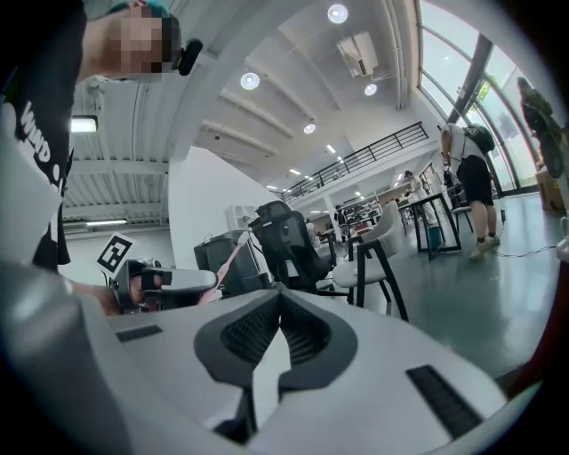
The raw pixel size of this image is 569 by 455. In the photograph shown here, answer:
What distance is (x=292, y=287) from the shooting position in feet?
3.706

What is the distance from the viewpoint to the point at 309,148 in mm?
6108

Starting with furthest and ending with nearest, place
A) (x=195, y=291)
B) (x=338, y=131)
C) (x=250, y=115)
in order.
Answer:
(x=338, y=131), (x=250, y=115), (x=195, y=291)

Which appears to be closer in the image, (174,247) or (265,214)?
(265,214)

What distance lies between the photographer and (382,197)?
5.111 m

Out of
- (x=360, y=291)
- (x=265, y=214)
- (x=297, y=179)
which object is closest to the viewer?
(x=360, y=291)

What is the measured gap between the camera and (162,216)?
3.065 m

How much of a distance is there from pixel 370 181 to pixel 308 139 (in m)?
3.462

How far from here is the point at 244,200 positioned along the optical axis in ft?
11.539

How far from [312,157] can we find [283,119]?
2.390 meters

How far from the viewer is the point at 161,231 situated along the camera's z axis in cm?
333.3

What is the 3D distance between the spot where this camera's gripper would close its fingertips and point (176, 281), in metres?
0.145

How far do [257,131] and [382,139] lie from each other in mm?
5227

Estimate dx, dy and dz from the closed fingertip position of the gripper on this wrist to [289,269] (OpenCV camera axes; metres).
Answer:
(0.048, 0.337, 1.008)

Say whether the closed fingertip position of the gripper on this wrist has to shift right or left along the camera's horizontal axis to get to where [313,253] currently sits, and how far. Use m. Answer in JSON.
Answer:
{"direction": "right", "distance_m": 0.241}

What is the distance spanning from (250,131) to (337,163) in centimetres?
405.9

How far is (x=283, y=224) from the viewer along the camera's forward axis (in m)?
1.015

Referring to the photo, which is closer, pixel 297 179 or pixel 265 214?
pixel 265 214

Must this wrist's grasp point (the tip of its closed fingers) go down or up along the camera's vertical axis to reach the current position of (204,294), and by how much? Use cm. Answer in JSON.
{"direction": "down", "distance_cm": 5.2}

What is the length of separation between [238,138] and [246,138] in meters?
0.356

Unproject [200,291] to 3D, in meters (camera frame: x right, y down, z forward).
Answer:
(-0.120, 0.097, 0.163)

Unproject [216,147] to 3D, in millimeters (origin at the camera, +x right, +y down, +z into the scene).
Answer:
(-3039, -3446, 5164)

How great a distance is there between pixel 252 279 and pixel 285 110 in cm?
634.4

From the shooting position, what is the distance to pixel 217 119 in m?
4.103

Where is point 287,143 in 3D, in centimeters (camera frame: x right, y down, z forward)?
(15.2, -402.8, 613.7)

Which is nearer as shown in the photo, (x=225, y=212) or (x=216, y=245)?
(x=216, y=245)

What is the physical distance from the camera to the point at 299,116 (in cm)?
492.8
